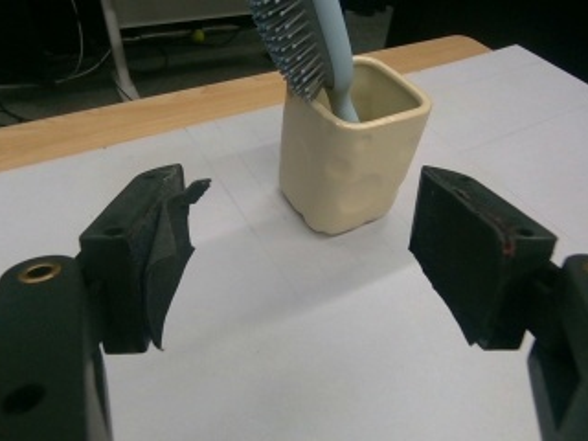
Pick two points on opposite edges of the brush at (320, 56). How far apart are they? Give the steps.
Real size ≈ 4.3 cm
Edges: (278, 67), (349, 50)
Apparent size = √((349 - 278)² + (67 - 50)²) = 73 px
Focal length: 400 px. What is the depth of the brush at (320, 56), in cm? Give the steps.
Depth = focal length × real size / apparent size = 400 × 4.3 / 73 = 23.6 cm
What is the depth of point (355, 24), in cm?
229.6
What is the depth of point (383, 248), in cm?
31.8
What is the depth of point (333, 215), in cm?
29.6
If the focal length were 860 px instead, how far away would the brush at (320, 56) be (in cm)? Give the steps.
Depth = focal length × real size / apparent size = 860 × 4.3 / 73 = 50.7 cm
